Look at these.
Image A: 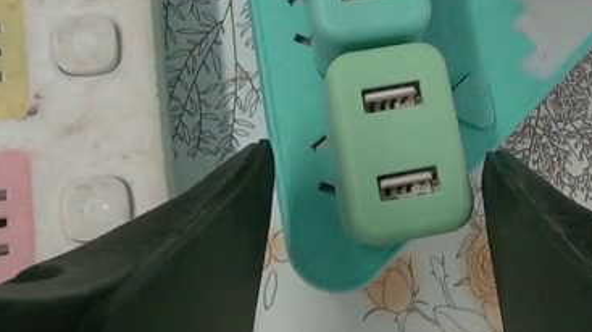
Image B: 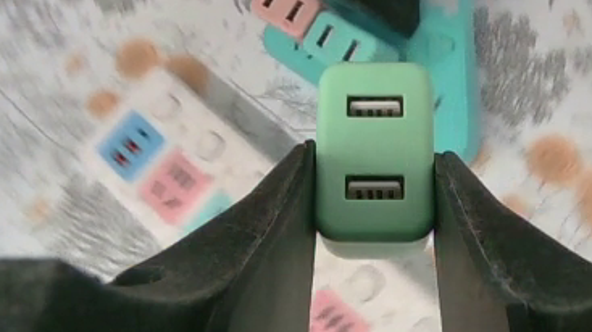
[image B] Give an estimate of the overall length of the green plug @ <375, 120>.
About 40 millimetres.
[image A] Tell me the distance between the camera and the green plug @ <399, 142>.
About 129 millimetres.
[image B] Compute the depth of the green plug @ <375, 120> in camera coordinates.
About 134 millimetres.
